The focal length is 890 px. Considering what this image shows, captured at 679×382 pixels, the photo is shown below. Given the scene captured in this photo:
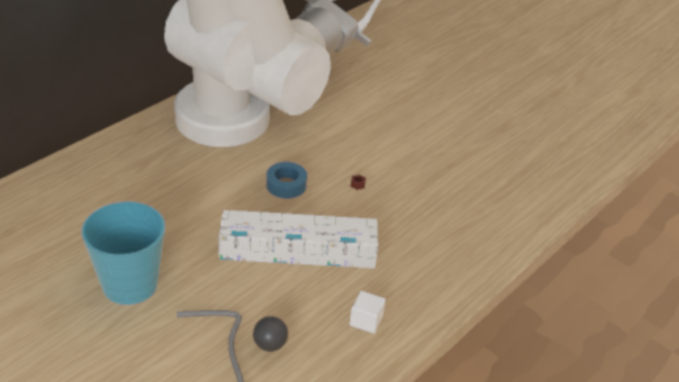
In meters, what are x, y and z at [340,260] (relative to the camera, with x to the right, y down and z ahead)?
(0.001, 0.083, 1.053)

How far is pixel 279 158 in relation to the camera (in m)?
1.211

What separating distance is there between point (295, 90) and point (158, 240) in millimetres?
330

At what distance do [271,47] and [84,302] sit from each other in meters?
0.402

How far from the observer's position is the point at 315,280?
103.9cm

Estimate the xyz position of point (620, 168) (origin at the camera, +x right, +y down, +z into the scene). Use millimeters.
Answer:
(391, -32, 1248)

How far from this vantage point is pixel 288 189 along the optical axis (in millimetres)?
1138

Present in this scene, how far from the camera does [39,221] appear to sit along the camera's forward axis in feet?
3.553

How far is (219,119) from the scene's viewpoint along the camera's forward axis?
47.69 inches

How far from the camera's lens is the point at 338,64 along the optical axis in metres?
1.407

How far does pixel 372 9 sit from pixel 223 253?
516mm

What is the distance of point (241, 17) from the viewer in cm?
112.2

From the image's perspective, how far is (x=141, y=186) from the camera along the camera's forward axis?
45.16 inches

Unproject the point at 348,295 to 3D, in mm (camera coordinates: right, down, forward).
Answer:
(10, 119, 1025)

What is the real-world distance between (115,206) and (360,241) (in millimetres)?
280

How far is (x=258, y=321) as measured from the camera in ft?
3.097
